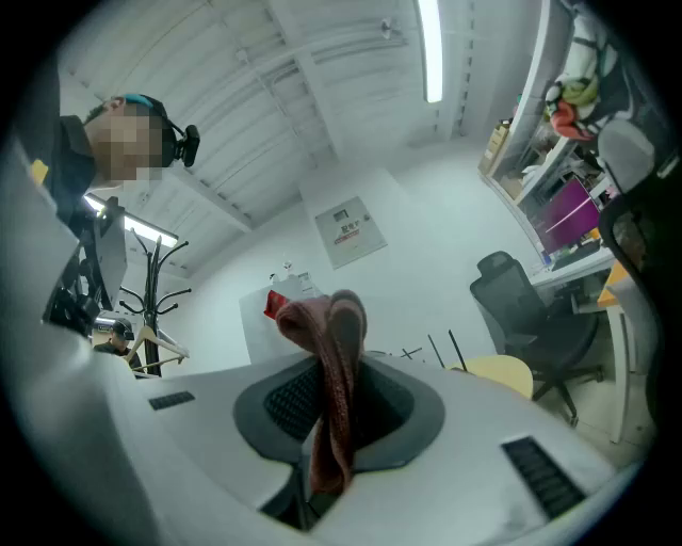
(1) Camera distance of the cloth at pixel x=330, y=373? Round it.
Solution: Around 8 cm.
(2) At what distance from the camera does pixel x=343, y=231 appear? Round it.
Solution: Somewhere near 135 cm.
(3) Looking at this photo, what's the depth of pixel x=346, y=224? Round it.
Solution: It's about 137 cm away.
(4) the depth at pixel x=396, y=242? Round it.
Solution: It's roughly 121 cm from the lens.
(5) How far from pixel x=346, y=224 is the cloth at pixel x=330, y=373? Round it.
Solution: It comes to 136 cm.
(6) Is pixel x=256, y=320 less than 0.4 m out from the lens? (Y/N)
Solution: N
